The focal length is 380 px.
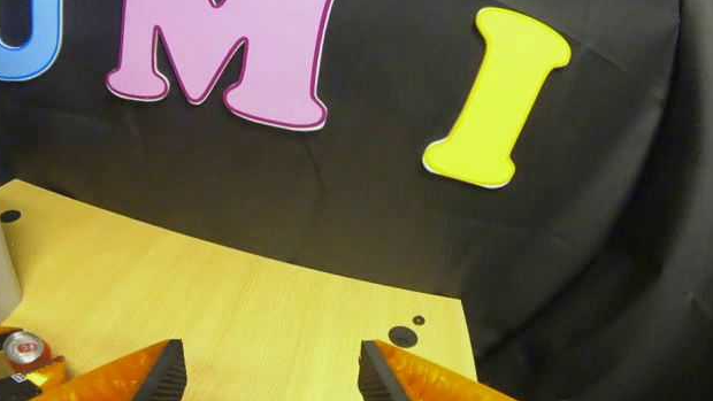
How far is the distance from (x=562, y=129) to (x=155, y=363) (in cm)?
58.3

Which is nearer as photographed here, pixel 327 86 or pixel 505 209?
pixel 327 86

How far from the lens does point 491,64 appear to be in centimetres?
44.3

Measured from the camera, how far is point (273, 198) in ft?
1.942

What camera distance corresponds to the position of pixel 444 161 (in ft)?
1.744

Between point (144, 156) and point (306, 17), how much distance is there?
14.98 inches

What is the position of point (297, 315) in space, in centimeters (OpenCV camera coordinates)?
(-9.2, 21.8, 58.5)

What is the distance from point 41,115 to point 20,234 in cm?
28.1

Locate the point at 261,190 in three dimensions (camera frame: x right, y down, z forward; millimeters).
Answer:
(-153, -19, 582)

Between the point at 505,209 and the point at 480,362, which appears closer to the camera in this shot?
the point at 505,209

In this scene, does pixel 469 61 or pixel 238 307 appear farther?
pixel 238 307

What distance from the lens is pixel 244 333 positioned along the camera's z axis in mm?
513

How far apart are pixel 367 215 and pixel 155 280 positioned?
14.94 inches

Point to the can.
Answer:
[25, 349]

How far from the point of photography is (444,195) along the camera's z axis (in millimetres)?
570

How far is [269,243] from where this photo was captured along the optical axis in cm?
65.6

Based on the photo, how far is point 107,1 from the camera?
0.378 metres

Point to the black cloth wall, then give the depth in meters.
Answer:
(558, 260), 0.643 meters

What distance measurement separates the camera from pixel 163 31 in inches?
16.30
